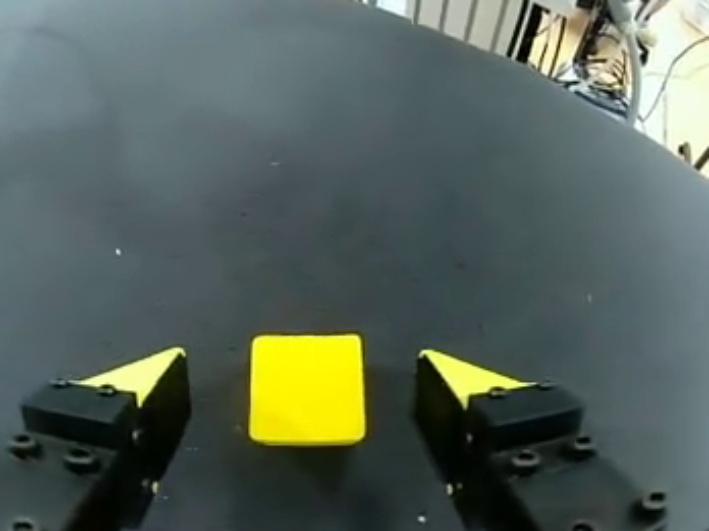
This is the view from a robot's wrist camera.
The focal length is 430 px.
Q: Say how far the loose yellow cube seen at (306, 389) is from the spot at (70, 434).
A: 6.4 centimeters
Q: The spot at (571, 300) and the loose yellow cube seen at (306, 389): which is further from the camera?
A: the spot at (571, 300)
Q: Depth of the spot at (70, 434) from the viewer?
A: 6.4 centimeters
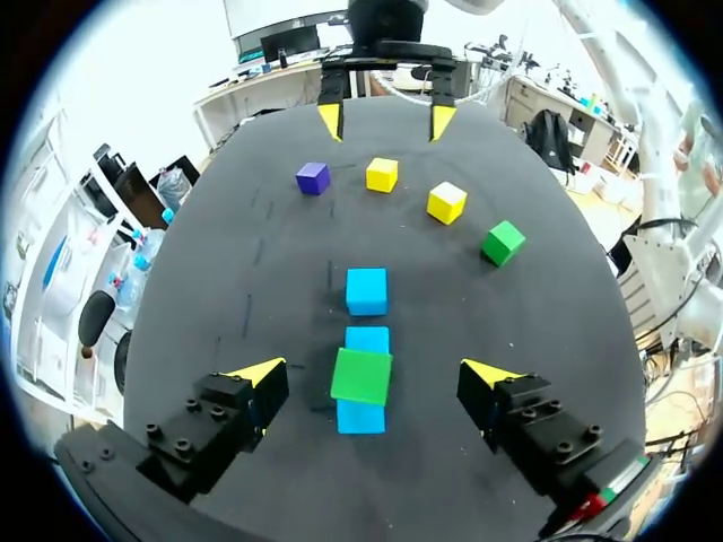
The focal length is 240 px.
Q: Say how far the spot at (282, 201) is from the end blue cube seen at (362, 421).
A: 27.2 centimeters
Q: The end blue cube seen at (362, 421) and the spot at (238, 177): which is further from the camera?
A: the spot at (238, 177)
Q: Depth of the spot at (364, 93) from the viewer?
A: 189.9 centimeters
